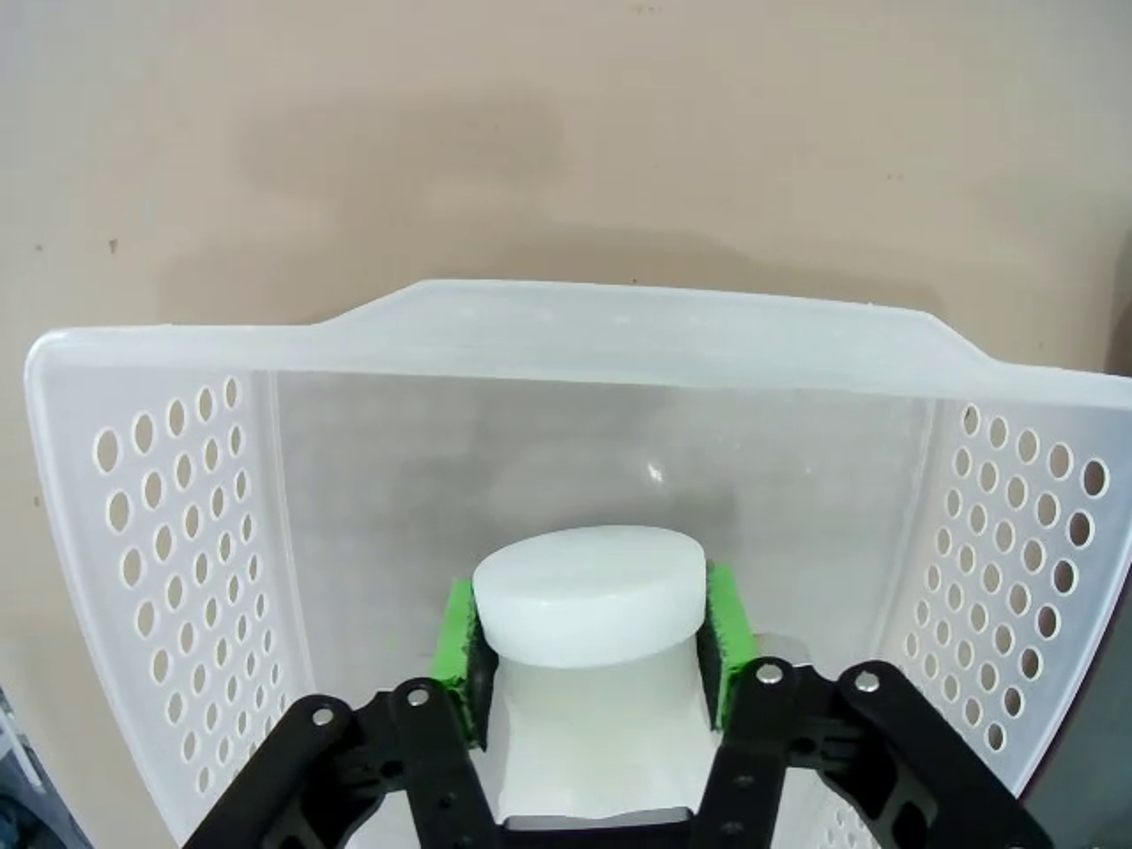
Along whichever side is longest, how long is the white cap, in mm?
=> 48 mm
Who's closer to the camera, the basket or the white cap?
=> The white cap
